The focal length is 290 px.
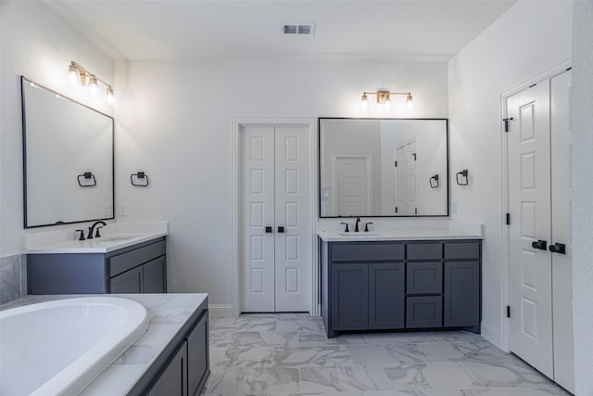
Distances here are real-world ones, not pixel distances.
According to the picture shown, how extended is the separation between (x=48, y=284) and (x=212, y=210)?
1.45m

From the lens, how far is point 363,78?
3168 millimetres

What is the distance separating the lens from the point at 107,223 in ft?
9.70

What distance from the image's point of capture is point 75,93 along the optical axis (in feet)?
8.30

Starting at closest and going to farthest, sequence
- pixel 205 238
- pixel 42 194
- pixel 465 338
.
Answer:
1. pixel 42 194
2. pixel 465 338
3. pixel 205 238

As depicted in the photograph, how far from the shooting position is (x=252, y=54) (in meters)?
3.03

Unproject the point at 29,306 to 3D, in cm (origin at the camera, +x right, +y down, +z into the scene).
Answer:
(-144, 59, 158)

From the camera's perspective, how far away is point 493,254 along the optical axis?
254 centimetres

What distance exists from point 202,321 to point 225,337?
3.51 feet

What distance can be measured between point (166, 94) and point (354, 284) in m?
2.73

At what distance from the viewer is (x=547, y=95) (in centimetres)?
200

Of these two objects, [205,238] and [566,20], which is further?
[205,238]

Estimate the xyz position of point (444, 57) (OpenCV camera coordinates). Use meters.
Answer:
(1.57, -1.50, 3.11)

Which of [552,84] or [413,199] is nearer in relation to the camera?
[552,84]

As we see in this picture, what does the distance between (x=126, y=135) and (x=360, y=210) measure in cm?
263

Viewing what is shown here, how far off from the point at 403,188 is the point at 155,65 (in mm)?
2971

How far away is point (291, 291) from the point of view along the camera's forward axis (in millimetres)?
3234

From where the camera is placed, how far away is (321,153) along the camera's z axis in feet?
10.3

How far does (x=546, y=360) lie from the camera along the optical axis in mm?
2023

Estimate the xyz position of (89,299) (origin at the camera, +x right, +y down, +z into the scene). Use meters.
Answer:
(-1.18, 0.58, 1.67)

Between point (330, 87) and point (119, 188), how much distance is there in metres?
2.50

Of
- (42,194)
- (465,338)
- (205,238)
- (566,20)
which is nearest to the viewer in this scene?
(566,20)

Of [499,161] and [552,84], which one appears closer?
[552,84]
